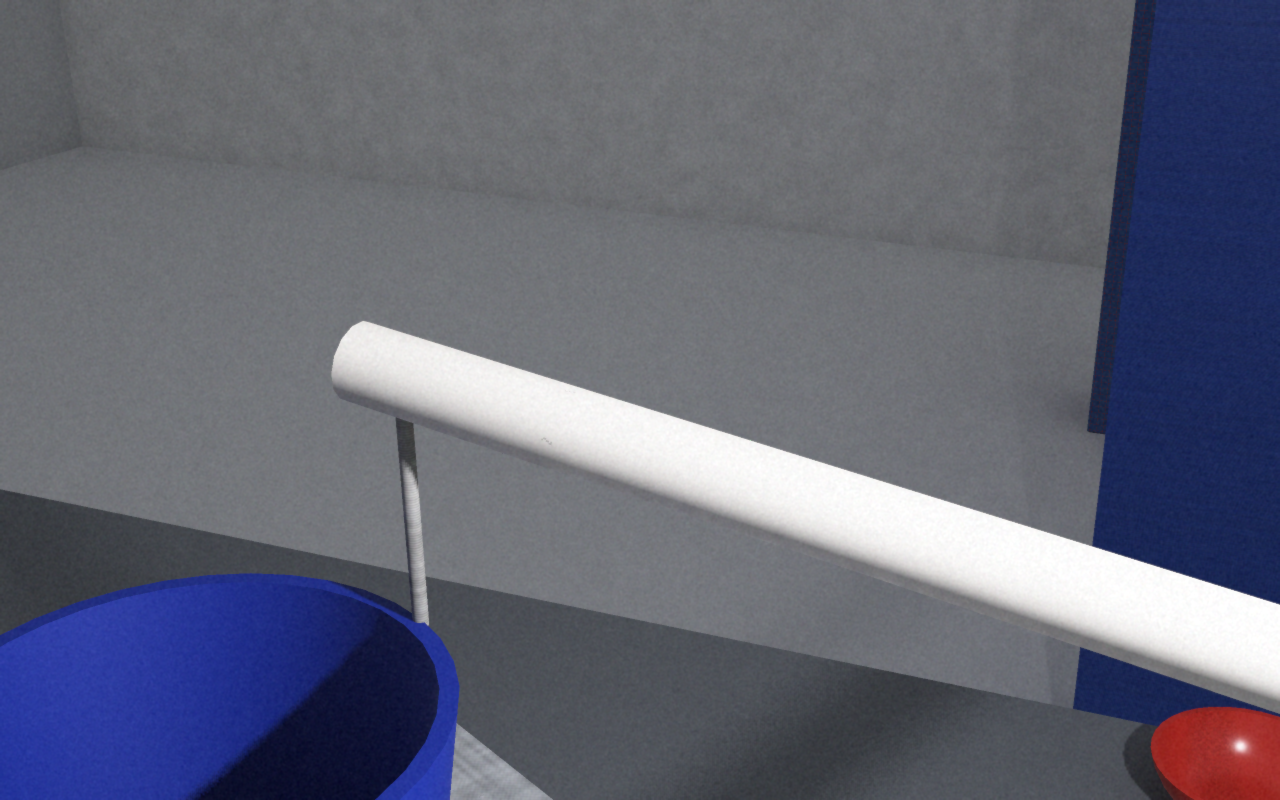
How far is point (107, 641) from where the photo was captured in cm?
25.0

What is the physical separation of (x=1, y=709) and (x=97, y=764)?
0.022 meters

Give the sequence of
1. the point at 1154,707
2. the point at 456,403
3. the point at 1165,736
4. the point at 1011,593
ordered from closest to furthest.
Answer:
the point at 1011,593 < the point at 456,403 < the point at 1165,736 < the point at 1154,707

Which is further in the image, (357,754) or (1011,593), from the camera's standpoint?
(357,754)

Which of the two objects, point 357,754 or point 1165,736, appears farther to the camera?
point 1165,736

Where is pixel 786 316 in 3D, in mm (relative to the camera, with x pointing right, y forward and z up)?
(319, 3268, 182)

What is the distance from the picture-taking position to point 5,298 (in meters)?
3.450

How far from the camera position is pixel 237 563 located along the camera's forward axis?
0.887 m

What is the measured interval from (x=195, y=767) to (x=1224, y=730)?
55.9 centimetres

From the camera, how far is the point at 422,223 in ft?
13.032

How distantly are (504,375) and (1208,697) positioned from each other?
1592 millimetres

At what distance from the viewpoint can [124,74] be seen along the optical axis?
465.9cm

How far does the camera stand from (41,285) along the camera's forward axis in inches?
139.14

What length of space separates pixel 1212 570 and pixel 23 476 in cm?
193.8

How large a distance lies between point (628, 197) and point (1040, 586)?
3.895 m

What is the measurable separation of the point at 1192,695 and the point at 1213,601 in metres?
1.587

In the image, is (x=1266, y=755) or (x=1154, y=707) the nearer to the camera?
(x=1266, y=755)

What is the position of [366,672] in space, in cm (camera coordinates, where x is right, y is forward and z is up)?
(-4.6, 25.0, -4.5)

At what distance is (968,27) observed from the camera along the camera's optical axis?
348.3cm

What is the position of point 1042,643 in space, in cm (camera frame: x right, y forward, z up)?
(54.9, 204.7, -33.2)

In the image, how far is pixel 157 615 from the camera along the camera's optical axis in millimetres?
253

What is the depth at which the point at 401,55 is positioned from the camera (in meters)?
4.190

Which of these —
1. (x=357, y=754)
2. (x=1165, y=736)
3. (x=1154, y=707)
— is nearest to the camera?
(x=357, y=754)
